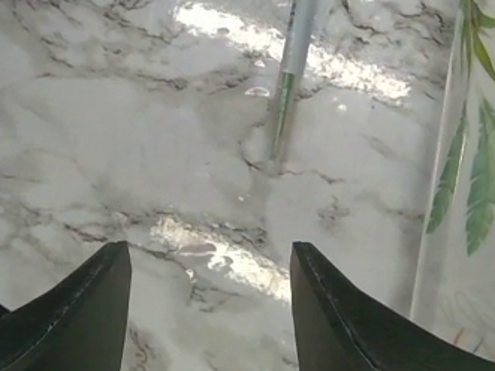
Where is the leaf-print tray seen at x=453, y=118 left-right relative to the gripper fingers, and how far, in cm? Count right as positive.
+10.9
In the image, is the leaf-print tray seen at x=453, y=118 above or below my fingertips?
above
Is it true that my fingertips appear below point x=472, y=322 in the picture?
no
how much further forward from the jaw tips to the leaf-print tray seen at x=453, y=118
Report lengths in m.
0.115
